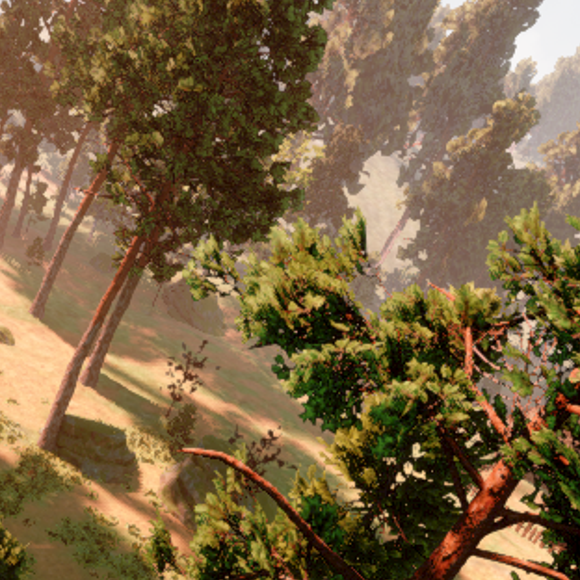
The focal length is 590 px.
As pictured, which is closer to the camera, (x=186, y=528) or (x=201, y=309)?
(x=186, y=528)

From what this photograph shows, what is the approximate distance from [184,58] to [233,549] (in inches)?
798

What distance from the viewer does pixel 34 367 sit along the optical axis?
3793 centimetres

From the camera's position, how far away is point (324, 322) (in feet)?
26.1

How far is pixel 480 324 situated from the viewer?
9.37 m

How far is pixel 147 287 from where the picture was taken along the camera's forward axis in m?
68.2

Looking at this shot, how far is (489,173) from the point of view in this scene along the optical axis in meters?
86.7

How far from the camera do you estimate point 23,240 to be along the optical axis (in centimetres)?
6310

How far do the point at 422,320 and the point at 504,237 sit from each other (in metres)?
1.46

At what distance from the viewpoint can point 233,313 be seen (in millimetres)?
73699

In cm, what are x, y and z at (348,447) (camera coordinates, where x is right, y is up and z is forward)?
(137, -401, 1539)

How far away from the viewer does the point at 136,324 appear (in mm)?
56805

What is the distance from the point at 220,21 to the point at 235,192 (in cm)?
723

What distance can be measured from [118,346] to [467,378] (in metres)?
44.4

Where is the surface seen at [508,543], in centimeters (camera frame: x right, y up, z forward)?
(1502, -1819, 4503)

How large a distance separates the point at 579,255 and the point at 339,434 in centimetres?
1172

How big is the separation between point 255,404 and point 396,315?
4428 centimetres

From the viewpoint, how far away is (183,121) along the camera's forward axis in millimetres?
26419

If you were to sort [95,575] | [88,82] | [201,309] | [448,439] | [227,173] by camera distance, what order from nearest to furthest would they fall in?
1. [448,439]
2. [95,575]
3. [227,173]
4. [88,82]
5. [201,309]

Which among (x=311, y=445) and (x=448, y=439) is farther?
(x=311, y=445)

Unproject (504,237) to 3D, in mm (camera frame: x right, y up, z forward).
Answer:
(2680, 650, 8548)

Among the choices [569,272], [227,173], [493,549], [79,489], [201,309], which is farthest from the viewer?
[201,309]

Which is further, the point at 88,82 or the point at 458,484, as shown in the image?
the point at 88,82
